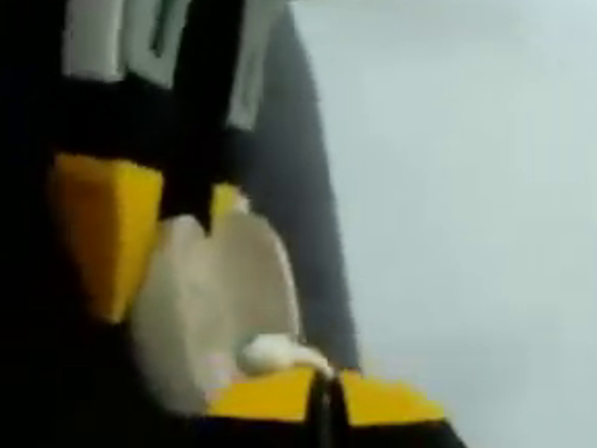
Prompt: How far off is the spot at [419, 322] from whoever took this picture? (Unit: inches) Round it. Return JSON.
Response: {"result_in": 27}

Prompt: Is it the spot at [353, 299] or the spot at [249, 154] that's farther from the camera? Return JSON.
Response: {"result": "spot at [353, 299]"}

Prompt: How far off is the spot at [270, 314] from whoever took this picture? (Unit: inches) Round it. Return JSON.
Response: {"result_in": 6}

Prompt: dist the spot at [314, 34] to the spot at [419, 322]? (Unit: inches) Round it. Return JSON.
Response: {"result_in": 26}

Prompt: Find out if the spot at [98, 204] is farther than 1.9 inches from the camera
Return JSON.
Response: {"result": true}

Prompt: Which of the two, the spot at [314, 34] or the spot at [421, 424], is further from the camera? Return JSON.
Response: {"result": "spot at [314, 34]"}

